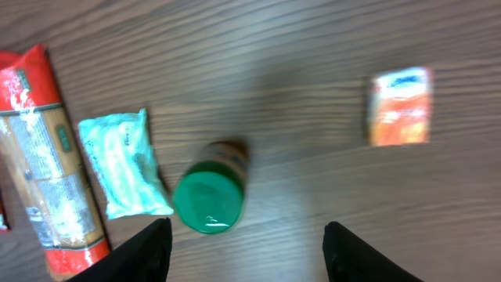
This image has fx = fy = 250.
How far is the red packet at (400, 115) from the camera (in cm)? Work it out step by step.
Physical span ≈ 7.3 cm
Endpoints: (400, 70), (400, 144)
Span in the image = 144 - 70 = 74 px
Depth = focal length × physical span / span in the image = 250 × 7.3 / 74 = 24.7 cm
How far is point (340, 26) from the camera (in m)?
0.254
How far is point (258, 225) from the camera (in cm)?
33.0
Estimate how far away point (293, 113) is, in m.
0.283
